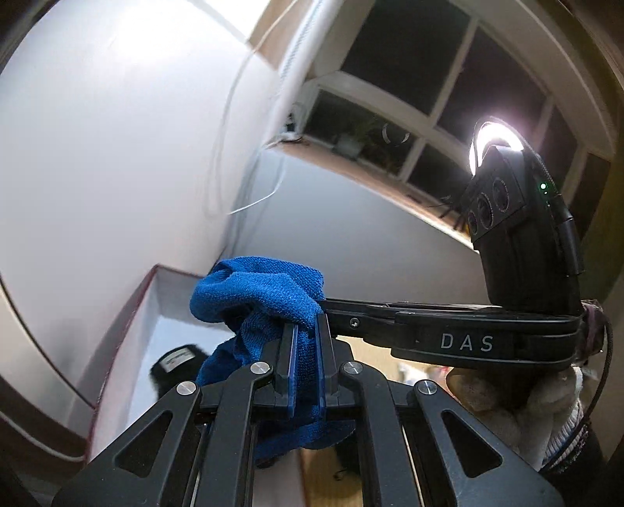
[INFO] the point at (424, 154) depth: 46in
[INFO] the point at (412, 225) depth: 26in
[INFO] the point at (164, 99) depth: 5in
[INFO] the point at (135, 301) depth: 9in
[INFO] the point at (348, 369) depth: 3in
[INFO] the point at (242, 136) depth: 16in
